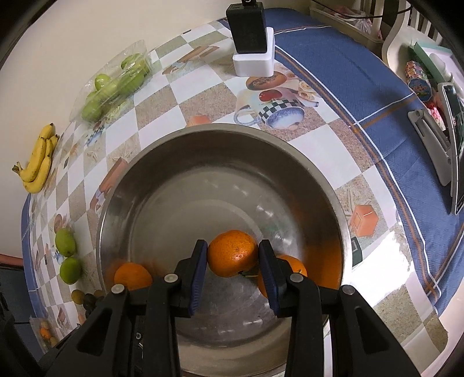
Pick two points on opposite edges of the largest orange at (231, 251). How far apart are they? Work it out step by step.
Real span ≈ 2.9 cm
Edge pixels: (224, 232), (239, 272)
Span in the image = sqrt((239 - 224)^2 + (272 - 232)^2) = 43 px
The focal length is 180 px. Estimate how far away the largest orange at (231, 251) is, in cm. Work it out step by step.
Depth = focal length * real span / span in the image = 180 * 2.9 / 43 = 12.1 cm
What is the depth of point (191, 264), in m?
0.091
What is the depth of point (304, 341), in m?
0.041
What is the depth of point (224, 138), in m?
0.147
